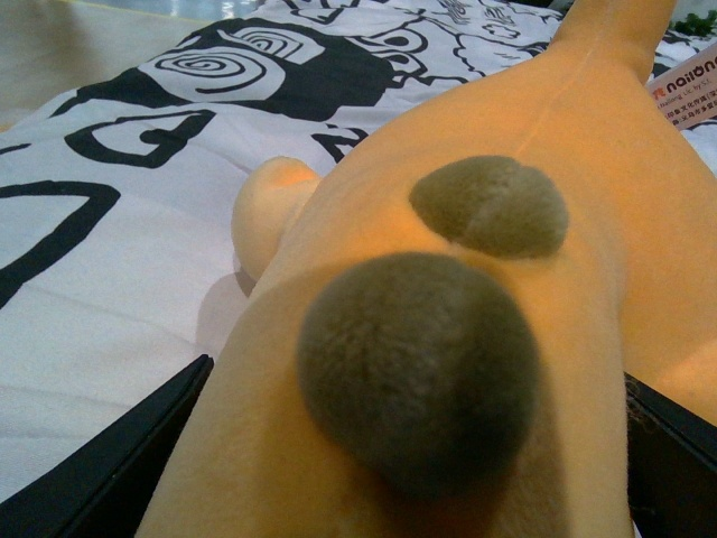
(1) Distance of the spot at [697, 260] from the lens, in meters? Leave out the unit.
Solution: 0.116
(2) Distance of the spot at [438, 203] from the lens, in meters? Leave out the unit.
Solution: 0.073
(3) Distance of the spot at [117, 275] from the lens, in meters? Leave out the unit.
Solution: 0.172
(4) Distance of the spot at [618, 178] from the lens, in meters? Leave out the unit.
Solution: 0.114
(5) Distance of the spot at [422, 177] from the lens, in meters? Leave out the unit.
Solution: 0.081
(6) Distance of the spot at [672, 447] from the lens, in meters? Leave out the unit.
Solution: 0.073
